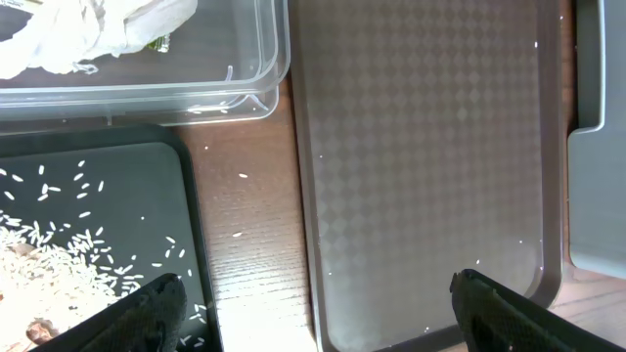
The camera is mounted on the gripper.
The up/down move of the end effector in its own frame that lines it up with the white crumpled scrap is 0.069 meters up.
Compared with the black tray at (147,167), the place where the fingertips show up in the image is lower.
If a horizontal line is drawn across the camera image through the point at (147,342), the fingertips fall above it.
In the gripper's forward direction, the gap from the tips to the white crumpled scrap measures 0.123 meters.
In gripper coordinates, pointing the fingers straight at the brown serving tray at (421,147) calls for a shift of 0.101 meters right and 0.036 meters down.
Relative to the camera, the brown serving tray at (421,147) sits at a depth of 0.304 meters.
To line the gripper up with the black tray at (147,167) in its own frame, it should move 0.121 meters left and 0.022 meters down.
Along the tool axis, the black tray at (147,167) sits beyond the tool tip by 0.136 meters.
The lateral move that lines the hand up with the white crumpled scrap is 0.131 meters left.
